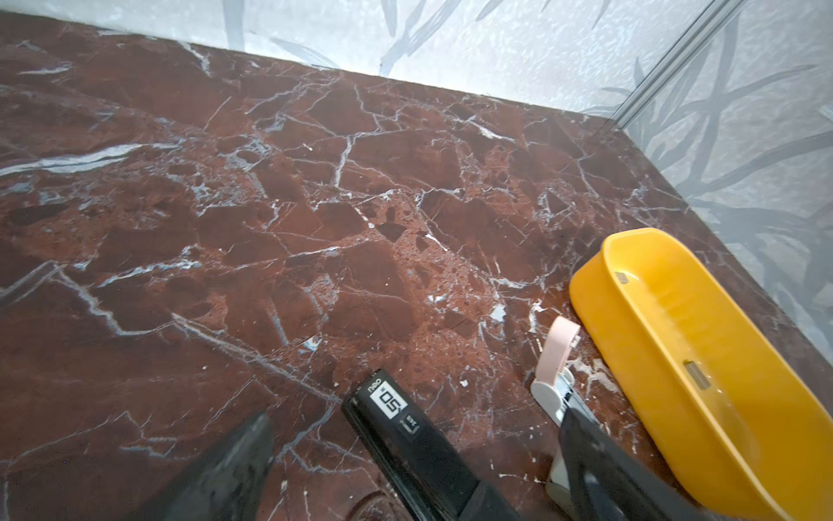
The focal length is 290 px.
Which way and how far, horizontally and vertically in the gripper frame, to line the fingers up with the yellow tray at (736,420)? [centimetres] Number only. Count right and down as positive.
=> (34.4, 19.5)
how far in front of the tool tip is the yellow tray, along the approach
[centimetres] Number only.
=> 14.0
